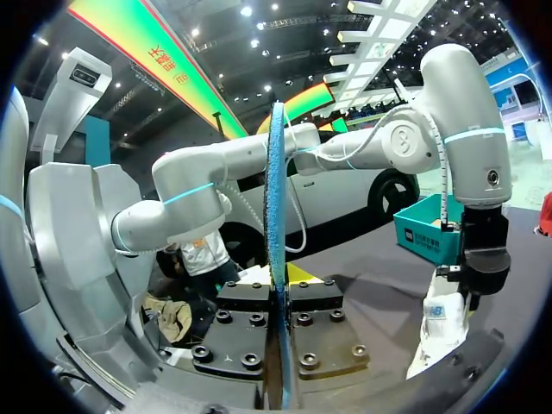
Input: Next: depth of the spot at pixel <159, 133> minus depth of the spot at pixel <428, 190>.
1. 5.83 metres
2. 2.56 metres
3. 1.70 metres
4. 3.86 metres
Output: 2
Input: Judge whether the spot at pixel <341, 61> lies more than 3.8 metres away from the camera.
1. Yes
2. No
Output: 1
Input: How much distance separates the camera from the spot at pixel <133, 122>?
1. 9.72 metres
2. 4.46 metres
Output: 2
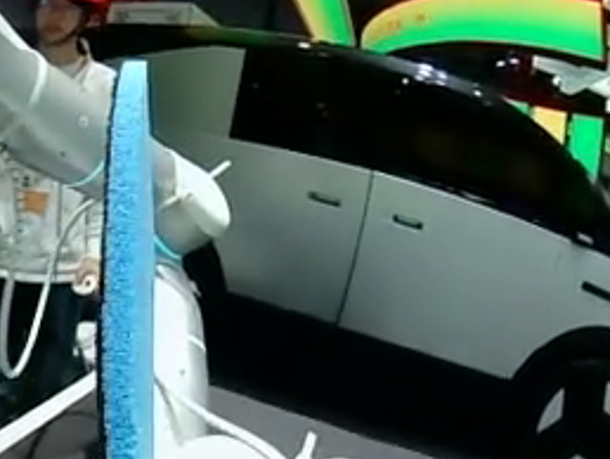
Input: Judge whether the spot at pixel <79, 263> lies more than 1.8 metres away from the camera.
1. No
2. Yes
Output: 1
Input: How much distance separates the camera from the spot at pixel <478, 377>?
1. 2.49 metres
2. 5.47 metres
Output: 1
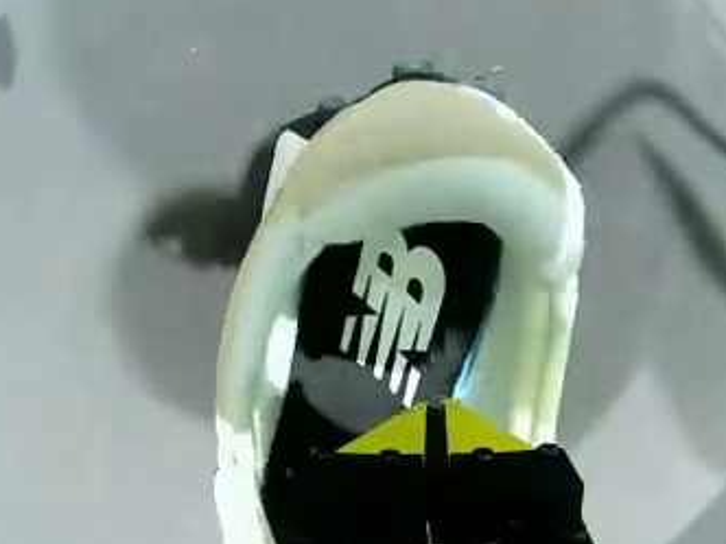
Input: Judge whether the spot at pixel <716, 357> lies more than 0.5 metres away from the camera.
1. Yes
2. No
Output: 2
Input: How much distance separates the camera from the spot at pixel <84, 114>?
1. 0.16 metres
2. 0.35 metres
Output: 1
